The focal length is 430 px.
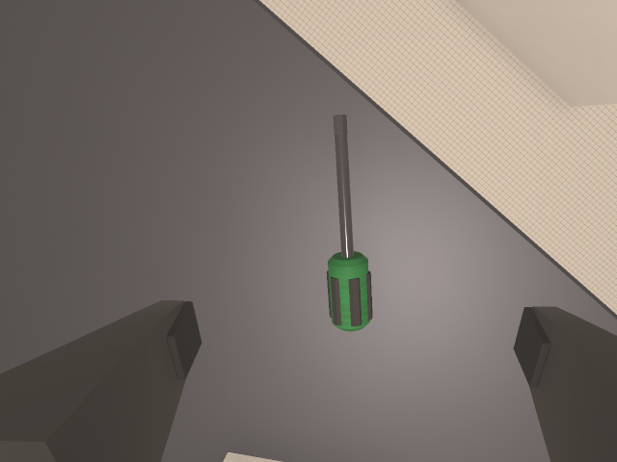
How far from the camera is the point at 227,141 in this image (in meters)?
0.25

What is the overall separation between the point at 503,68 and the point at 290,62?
2.908 ft

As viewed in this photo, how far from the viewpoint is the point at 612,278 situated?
3.303ft

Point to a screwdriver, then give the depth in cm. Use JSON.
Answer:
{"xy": [347, 263], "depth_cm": 23.4}

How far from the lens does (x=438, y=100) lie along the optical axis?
3.240ft

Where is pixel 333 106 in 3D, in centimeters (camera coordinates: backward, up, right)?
(-23.6, 6.9, 1.4)

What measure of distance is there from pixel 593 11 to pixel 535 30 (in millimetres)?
203

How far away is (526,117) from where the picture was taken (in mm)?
957

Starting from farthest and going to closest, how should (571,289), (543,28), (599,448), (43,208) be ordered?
(543,28)
(43,208)
(571,289)
(599,448)

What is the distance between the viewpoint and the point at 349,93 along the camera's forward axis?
0.763 ft

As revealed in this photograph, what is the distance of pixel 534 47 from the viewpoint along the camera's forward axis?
2.639ft

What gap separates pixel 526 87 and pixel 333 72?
2.936 ft

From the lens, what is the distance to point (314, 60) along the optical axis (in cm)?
23.2

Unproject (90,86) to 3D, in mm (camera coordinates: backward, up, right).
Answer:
(-262, 85, -127)

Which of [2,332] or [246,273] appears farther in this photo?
[2,332]

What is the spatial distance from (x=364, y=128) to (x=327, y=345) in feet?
0.45

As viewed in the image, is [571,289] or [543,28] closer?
[571,289]

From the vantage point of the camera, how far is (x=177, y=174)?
265 mm
